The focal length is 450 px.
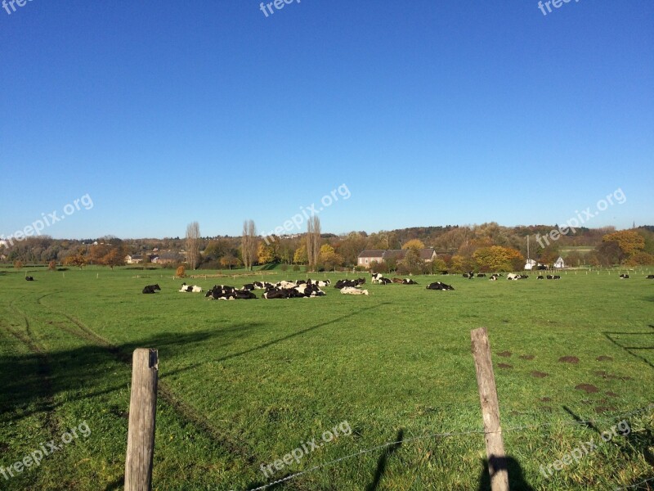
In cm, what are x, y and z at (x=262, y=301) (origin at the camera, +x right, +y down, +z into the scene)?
(-366, 319, 2561)

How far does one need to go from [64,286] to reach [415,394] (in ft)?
123

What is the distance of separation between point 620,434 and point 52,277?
60.0 meters

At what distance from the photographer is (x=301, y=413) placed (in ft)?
22.2

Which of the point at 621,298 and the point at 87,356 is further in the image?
the point at 621,298

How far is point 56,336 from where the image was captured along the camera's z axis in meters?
13.8

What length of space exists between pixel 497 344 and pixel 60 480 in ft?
34.1

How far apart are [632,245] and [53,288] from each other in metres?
79.5

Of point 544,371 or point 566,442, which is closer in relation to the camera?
point 566,442

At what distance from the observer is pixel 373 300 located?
82.6 feet

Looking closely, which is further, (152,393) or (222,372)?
(222,372)

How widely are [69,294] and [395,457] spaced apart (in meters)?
30.5

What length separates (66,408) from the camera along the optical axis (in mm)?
7059

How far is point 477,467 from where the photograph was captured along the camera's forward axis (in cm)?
501

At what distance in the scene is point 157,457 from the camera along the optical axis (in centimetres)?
534

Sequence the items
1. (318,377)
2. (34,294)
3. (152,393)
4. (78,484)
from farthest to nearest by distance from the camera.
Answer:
(34,294) > (318,377) > (78,484) > (152,393)

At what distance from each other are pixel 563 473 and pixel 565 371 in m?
4.83

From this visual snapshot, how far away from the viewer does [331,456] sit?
534 cm

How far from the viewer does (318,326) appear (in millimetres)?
15531

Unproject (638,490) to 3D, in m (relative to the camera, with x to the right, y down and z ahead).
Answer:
(3.12, 2.46, 4.51)

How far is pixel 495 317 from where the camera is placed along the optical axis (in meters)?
17.5

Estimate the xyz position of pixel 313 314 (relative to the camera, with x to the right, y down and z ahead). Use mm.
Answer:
(-571, 2924, 19016)

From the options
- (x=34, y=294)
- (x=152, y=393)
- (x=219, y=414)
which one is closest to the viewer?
(x=152, y=393)
